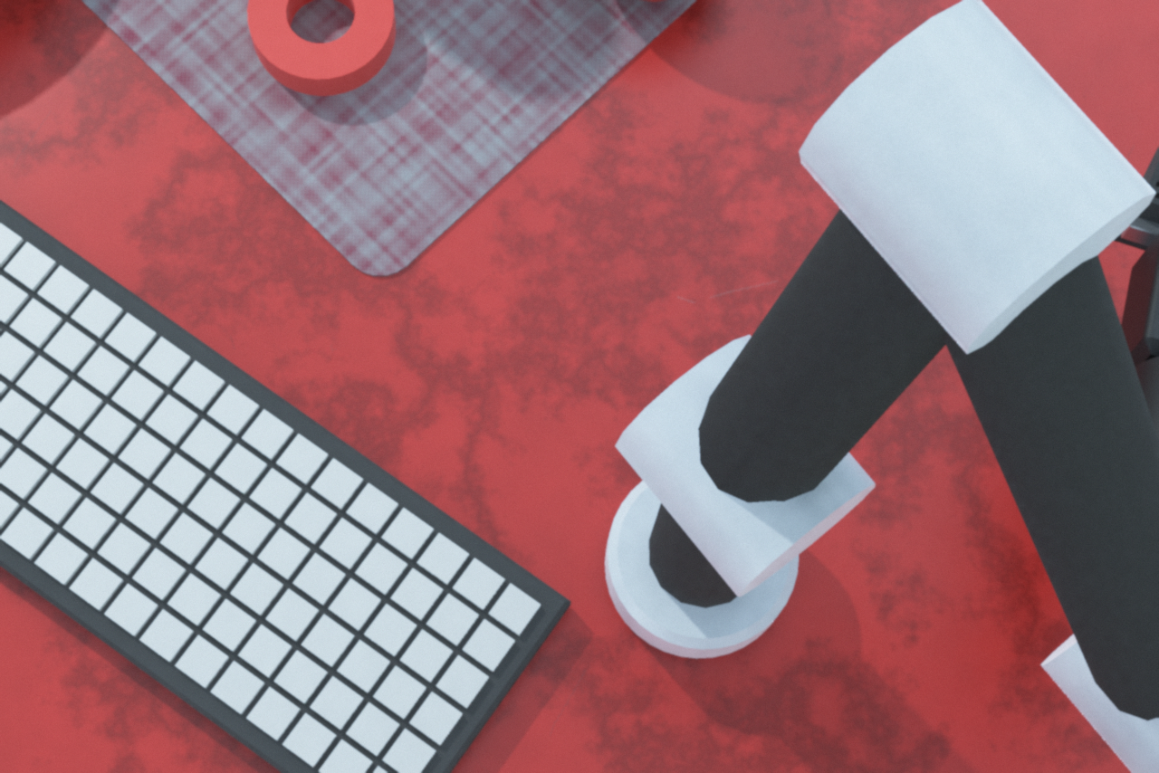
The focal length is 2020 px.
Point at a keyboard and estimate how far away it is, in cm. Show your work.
Pixel: (240, 537)
Edges: (112, 647), (286, 401)
Apparent size = √((286 - 112)² + (647 - 401)²) = 301 px
Physical size ≈ 12.9 cm
Depth = focal length × physical size / apparent size = 2020 × 12.9 / 301 = 86.6 cm
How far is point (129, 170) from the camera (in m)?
0.933
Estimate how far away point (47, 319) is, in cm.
89.5
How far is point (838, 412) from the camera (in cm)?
60.5
